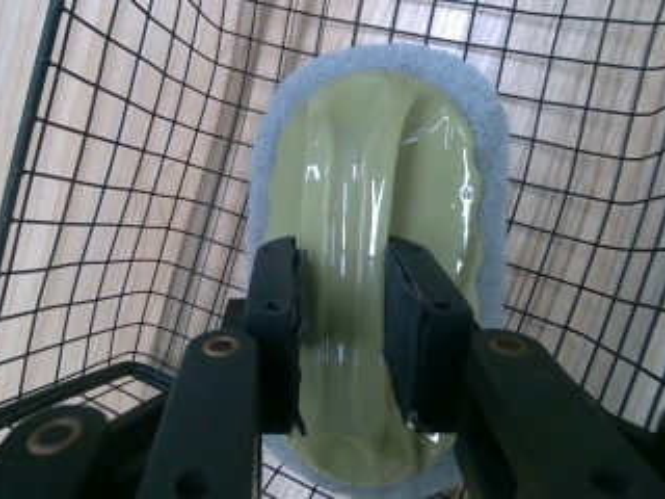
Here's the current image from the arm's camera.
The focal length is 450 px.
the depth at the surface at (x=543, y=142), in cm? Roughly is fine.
15
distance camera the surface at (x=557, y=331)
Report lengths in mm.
149
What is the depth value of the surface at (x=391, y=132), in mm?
94
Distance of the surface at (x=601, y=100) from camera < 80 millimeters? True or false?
false
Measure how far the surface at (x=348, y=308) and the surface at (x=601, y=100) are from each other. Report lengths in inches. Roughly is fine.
4
